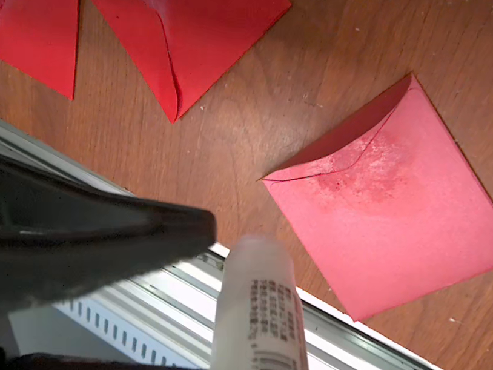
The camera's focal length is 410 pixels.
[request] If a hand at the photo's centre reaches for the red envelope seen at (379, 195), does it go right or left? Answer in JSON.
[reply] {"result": "right"}
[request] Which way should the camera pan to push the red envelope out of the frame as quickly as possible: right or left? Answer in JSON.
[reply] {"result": "left"}
